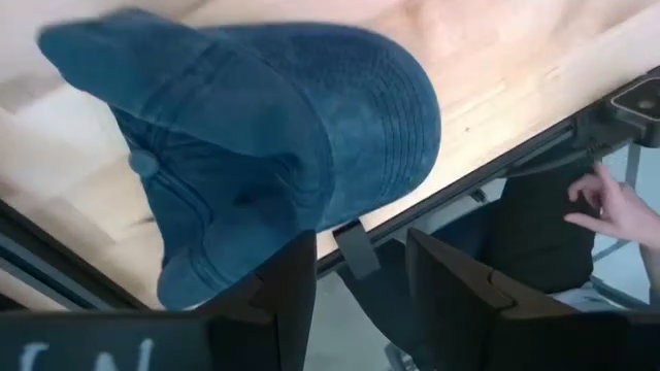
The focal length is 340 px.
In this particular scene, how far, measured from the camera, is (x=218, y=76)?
15.9 cm

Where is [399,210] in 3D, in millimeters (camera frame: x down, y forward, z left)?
(21, 310, -62)

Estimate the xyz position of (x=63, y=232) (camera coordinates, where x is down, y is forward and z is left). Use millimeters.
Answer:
(29, 221, 180)

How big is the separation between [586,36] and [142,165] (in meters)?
0.352

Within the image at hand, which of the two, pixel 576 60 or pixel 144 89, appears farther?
pixel 576 60

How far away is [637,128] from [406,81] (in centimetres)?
21.9

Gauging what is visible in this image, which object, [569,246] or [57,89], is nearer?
[57,89]

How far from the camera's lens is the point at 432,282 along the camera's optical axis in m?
0.084

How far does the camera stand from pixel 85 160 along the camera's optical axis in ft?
0.675

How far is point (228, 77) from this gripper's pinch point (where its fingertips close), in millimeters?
108

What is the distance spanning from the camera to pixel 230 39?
17.1 cm

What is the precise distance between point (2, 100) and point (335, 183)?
19.1 cm

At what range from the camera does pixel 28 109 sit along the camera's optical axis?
7.23 inches

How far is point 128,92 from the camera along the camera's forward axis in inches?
5.71

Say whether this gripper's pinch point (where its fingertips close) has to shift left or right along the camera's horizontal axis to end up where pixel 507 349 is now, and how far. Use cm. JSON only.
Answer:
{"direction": "right", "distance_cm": 1.9}

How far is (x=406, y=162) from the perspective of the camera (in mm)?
236

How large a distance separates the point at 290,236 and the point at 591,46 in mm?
298

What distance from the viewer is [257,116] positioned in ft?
0.557

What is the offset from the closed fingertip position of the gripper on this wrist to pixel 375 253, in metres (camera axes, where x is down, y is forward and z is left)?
(0.042, 0.208, -0.031)

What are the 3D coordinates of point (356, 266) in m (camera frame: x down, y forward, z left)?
(0.075, 0.321, -0.022)

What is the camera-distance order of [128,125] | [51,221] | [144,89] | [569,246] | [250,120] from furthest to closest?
[569,246]
[51,221]
[128,125]
[250,120]
[144,89]

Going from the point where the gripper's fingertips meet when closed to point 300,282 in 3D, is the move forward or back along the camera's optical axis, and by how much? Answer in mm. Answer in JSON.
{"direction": "back", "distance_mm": 33}

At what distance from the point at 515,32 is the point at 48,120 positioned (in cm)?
32.1

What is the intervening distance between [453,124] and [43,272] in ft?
1.061

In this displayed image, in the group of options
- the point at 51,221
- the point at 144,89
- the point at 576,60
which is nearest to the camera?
the point at 144,89

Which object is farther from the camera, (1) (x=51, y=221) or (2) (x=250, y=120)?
(1) (x=51, y=221)

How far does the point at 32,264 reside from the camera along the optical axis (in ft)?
0.716
